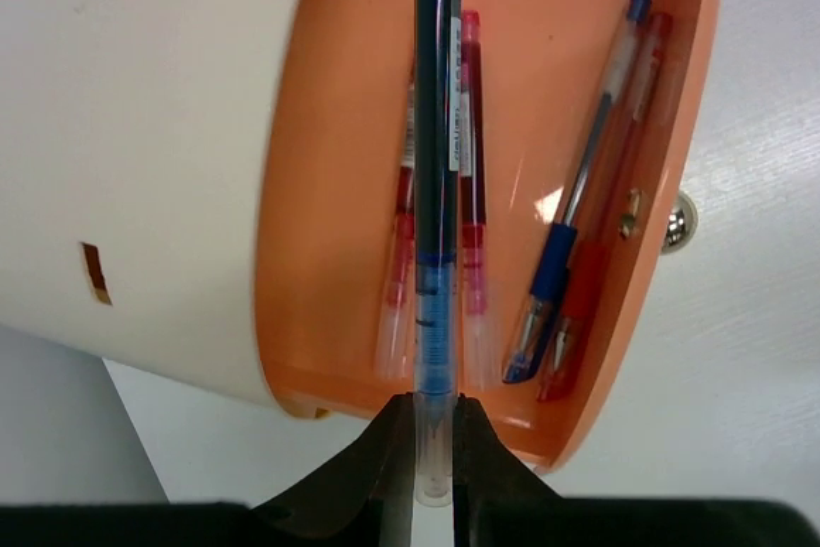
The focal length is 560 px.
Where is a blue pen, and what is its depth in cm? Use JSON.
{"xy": [438, 23], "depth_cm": 12.0}
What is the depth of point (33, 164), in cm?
16.2
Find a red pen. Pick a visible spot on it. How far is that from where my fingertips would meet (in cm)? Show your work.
Where the fingertips would meet: pixel (432, 407), depth ≈ 14.9 cm
Red pen: pixel (390, 366), depth ≈ 22.5 cm
Ahead = object depth - fingertip depth = 22.5 - 14.9 = 7.6 cm
Right of the fingertips ≈ -2.0 cm
Down from the fingertips ≈ -0.7 cm
Total distance = sqrt(ahead^2 + right^2 + down^2) = sqrt(7.6^2 + (-2.0)^2 + (-0.7)^2) = 7.9 cm
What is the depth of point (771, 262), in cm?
36.7
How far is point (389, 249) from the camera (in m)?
0.219
